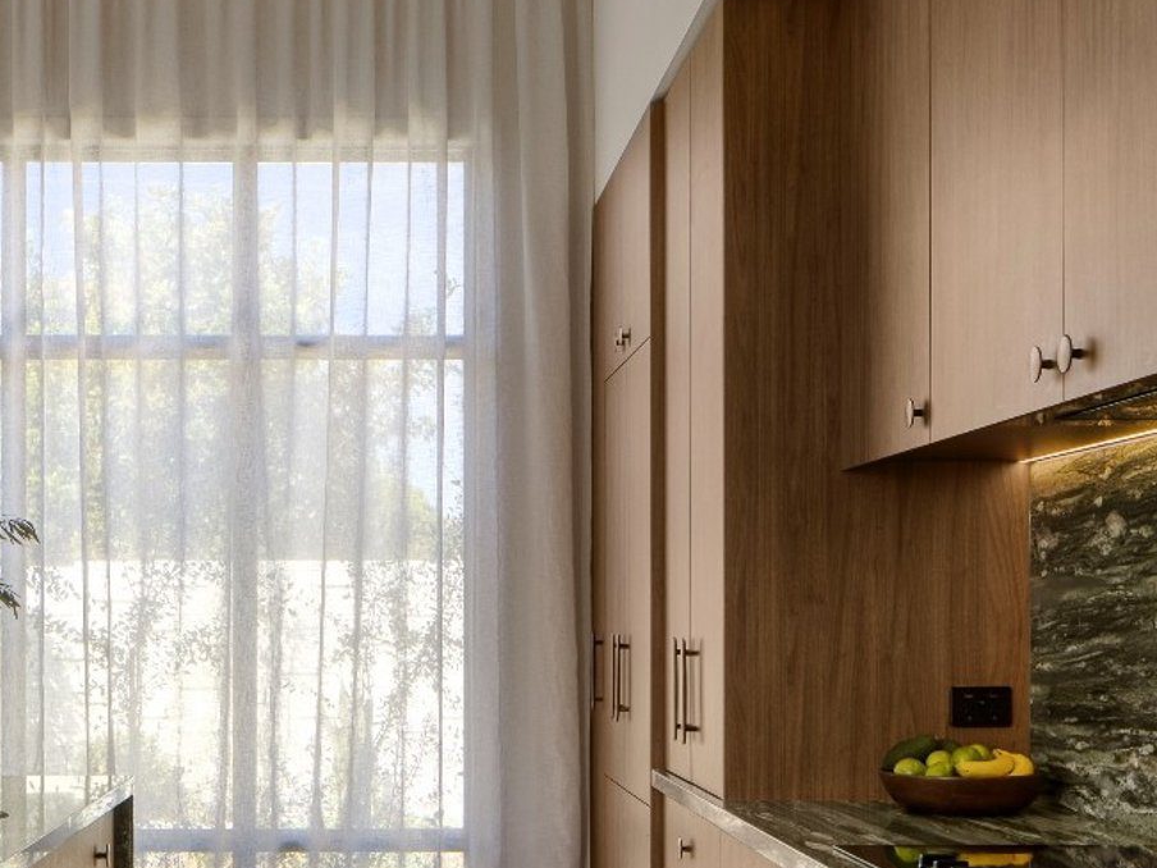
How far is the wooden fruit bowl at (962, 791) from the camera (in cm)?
275.6
